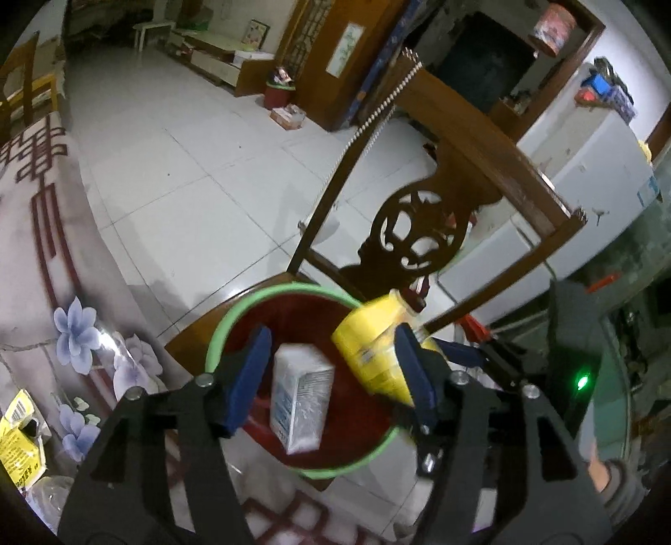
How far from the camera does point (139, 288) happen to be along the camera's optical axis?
2.593 feet

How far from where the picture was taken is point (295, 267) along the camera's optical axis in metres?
0.631

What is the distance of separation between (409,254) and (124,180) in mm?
1412

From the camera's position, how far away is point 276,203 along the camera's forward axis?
132.0cm

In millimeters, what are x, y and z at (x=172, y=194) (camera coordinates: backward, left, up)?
(-1071, 798, 337)

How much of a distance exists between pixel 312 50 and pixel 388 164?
1199mm

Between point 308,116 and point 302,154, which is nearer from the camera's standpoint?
point 302,154

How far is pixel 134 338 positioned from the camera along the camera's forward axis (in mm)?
154

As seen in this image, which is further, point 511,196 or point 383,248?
point 383,248

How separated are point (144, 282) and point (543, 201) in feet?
3.959

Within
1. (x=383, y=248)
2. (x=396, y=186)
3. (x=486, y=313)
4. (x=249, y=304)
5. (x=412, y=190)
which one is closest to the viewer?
(x=249, y=304)

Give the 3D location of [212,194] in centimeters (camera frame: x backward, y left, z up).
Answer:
(-117.6, 61.3, 34.4)

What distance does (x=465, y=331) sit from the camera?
4.157 feet

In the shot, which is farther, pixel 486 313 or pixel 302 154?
pixel 302 154

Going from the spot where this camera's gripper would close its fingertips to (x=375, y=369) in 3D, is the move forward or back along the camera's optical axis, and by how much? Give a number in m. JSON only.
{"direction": "forward", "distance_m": 0.045}

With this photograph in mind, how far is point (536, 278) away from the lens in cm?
108.5

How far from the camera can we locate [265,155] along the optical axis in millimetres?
1503

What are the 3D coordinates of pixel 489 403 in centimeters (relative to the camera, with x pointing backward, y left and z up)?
(-6.6, -5.3, -4.8)

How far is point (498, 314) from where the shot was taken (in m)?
1.339

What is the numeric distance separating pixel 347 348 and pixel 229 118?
1.970m

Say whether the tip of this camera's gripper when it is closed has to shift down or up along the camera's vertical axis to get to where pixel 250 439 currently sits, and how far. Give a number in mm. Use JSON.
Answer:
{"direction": "down", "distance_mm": 110}

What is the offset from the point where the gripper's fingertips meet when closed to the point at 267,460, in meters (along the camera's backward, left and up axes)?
(-0.025, 0.052, -0.122)

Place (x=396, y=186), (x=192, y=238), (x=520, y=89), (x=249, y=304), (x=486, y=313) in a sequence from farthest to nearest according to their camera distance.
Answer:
(x=520, y=89)
(x=396, y=186)
(x=486, y=313)
(x=192, y=238)
(x=249, y=304)

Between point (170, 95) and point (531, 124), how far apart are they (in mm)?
2710

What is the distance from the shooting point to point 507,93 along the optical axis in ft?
7.499

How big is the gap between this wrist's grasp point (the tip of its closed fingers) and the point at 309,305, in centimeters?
22.9

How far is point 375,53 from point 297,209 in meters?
1.435
